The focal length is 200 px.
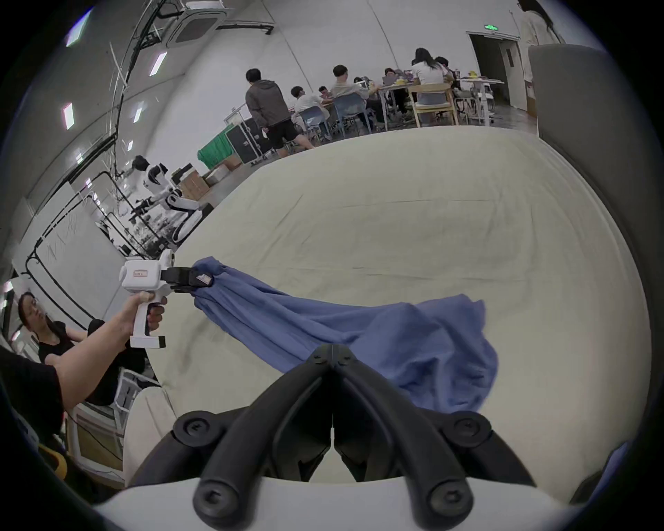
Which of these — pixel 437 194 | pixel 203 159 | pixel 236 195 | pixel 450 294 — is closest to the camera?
pixel 450 294

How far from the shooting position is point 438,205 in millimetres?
395

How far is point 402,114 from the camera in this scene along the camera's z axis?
3.104m

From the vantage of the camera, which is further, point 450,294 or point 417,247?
point 417,247

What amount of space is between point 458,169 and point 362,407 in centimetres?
64.0

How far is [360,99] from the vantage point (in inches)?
83.51

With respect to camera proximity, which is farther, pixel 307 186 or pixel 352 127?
pixel 352 127

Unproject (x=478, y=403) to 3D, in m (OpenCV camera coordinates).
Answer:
(0.149, 0.140, 0.130)

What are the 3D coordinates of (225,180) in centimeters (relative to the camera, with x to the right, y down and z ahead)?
(-345.2, -275.5, 539.7)

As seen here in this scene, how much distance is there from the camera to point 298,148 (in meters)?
3.661

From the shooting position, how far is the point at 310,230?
0.514 metres

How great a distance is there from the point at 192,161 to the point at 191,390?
34.704 feet

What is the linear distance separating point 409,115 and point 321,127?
1.778 metres

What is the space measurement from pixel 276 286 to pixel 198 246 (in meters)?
0.690

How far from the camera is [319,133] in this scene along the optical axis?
3433mm

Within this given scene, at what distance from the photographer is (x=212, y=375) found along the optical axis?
0.319 m

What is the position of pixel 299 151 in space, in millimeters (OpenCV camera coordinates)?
(-692, -2441, 3696)

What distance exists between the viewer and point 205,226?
0.993 metres

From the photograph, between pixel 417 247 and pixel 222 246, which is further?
pixel 222 246

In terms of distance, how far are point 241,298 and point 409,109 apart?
4630mm

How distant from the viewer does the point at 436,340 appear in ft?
0.688

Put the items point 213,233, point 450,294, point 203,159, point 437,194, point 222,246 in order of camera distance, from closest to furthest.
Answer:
1. point 450,294
2. point 437,194
3. point 222,246
4. point 213,233
5. point 203,159

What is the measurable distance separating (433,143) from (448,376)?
822 millimetres
